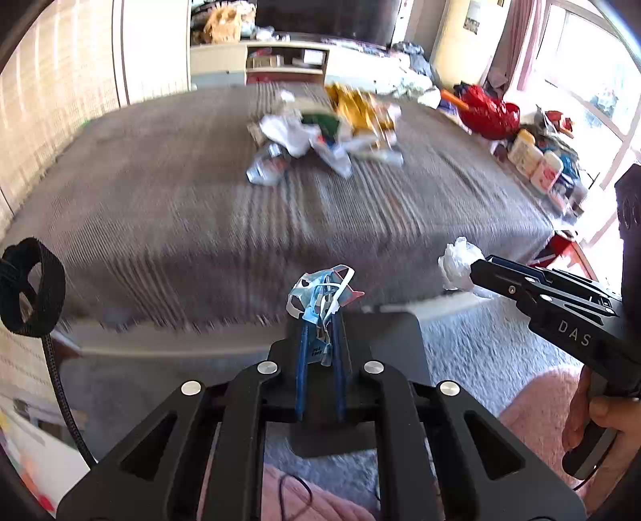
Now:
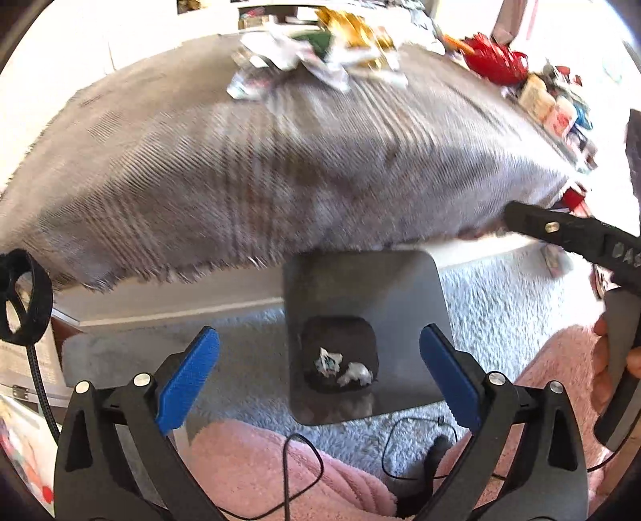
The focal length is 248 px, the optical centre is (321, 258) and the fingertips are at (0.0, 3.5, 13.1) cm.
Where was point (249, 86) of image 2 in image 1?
[264, 168]
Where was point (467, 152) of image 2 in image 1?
[449, 235]
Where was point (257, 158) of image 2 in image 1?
[274, 250]
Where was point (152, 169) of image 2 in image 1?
[183, 248]
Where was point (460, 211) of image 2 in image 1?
[443, 277]
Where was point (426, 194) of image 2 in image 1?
[411, 269]
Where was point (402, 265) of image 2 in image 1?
[388, 325]
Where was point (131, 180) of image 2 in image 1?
[163, 255]
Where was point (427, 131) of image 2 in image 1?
[416, 220]
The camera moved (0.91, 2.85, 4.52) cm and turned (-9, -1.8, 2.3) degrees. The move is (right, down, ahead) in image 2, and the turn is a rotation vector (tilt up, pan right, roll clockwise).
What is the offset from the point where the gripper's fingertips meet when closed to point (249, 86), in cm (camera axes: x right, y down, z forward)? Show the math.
In image 1: (264, 168)
Lens distortion: too large to triangulate
Estimated depth ≈ 16.8 cm
Right of the camera ≈ -6.2 cm
Down from the camera ≈ -14.8 cm
Offset = (right, down, depth) − fingertips = (-6.2, -14.8, 16.8) − (0.0, 3.5, 13.1) = (-6.2, -18.3, 3.7) cm
If I closed now, would that point be between the fingertips? no
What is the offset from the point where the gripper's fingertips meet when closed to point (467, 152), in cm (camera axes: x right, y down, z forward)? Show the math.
In image 1: (449, 235)
Lens distortion: too large to triangulate
Estimated depth ≈ 17.8 cm
Right of the camera ≈ 13.0 cm
Down from the camera ≈ -9.5 cm
Offset = (right, down, depth) − fingertips = (13.0, -9.5, 17.8) − (0.0, 3.5, 13.1) = (13.0, -13.0, 4.7) cm
If I closed now, would that point be between the fingertips? no
